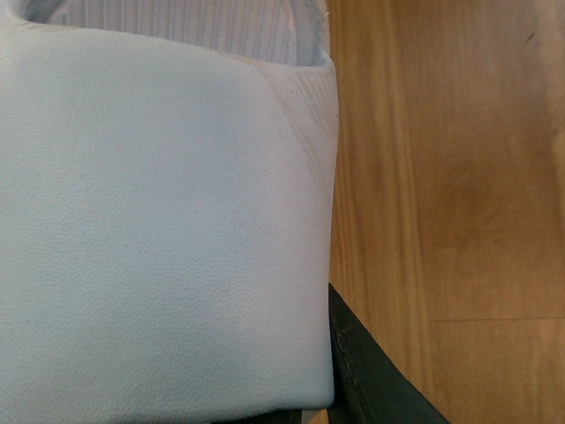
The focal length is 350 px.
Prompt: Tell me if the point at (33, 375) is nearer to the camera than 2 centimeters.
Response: Nope

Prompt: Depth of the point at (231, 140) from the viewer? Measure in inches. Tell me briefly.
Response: The camera is separated from the point at (231, 140) by 2.6 inches.

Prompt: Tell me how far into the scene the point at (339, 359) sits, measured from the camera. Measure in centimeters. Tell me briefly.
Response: The range from the camera to the point at (339, 359) is 6.8 centimeters.

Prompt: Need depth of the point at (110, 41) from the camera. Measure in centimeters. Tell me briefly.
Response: In camera coordinates, the point at (110, 41) has a depth of 6.4 centimeters.

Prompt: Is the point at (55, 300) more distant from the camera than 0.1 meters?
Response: Nope

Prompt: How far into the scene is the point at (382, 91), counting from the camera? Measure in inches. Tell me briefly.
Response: The point at (382, 91) sits 11.4 inches from the camera.

